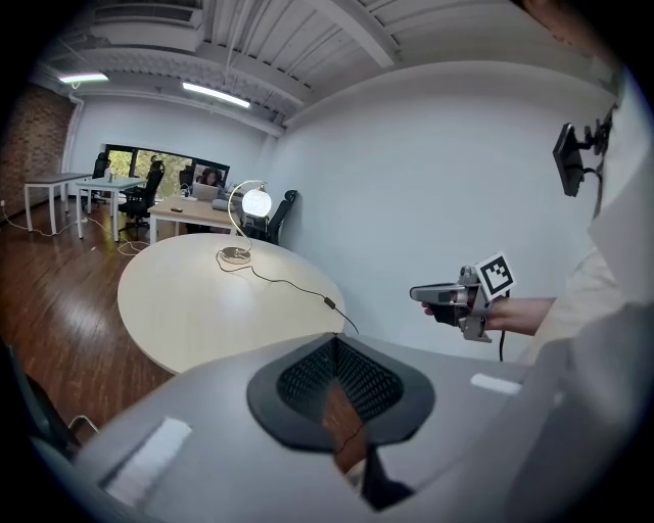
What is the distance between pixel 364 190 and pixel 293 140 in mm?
2129

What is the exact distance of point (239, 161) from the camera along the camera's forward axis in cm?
309.6

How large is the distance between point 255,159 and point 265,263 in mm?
3840

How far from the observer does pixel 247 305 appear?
48.1cm

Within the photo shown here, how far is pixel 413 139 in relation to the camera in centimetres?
86.8

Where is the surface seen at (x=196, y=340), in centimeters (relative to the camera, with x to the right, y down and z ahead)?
(-33.0, 20.0, 28.7)

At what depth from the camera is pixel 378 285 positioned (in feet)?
3.43

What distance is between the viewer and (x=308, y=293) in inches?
27.61

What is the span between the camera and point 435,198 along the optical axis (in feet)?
2.59

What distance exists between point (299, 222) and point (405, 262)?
1344 mm

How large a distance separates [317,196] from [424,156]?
1.12m

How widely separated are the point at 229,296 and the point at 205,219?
1012 millimetres

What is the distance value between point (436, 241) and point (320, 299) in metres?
0.73

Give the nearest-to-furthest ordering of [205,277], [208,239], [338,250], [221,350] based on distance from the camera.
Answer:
[221,350] → [205,277] → [208,239] → [338,250]

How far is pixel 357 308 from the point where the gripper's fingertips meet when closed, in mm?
1114

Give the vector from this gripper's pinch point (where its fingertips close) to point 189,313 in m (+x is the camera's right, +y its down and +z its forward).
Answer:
(-0.412, 0.099, 0.232)

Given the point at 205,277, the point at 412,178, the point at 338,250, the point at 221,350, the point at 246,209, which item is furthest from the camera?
the point at 338,250

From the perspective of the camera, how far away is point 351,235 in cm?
125.8

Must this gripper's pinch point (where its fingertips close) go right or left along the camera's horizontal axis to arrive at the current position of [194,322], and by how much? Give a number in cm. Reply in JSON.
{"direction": "left", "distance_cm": 37.8}

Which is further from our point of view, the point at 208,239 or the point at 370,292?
the point at 370,292

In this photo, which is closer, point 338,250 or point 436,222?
point 436,222

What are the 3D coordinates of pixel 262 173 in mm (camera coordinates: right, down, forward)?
(-1570, -2034, 3144)

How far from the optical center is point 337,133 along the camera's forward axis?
4.817 feet

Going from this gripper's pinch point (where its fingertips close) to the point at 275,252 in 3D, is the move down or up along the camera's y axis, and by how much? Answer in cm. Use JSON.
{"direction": "up", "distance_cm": 10.3}

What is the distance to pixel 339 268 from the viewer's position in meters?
1.32

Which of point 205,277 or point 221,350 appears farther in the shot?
point 205,277

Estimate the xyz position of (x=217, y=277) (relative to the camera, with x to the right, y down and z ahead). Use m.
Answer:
(-0.450, 0.068, 0.537)
